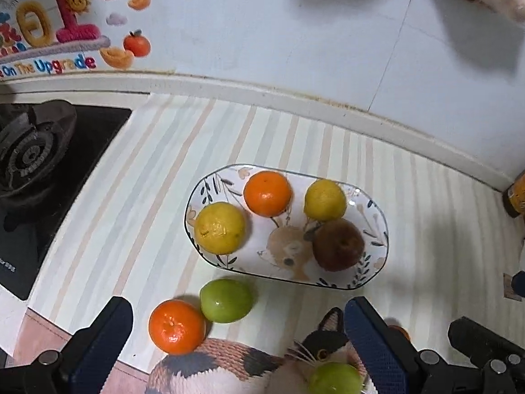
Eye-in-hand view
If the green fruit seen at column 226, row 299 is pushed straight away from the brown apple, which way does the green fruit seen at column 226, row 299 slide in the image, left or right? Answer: left
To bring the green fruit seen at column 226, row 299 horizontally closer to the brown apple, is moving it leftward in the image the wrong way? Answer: yes
